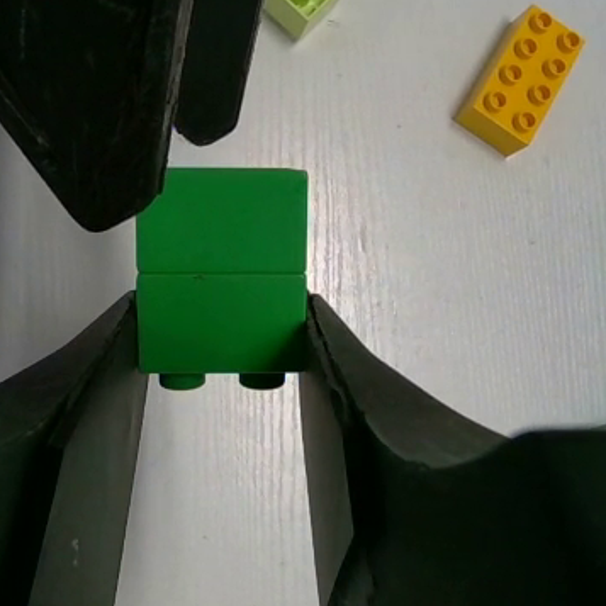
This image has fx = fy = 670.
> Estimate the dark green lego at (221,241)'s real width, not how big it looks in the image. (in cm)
3.1
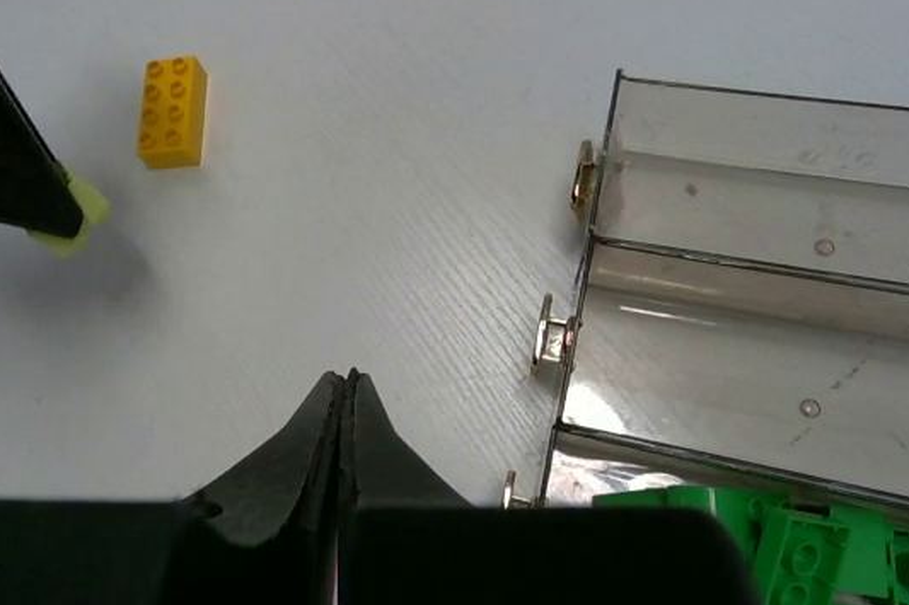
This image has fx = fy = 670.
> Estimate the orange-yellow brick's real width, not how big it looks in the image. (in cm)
3.5
